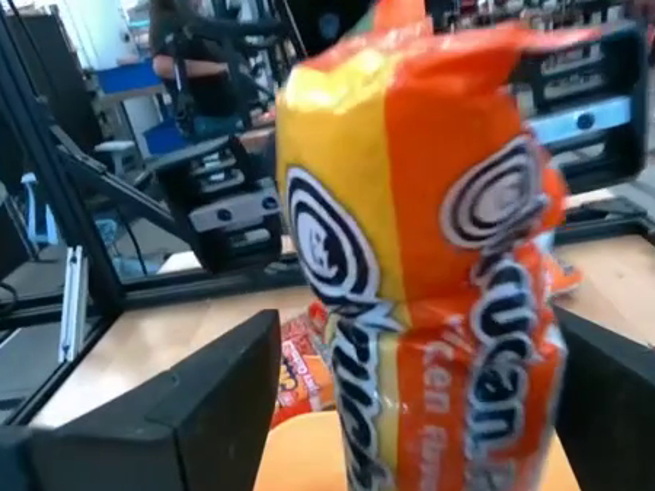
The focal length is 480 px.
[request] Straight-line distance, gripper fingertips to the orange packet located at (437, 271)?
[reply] 4.2 cm
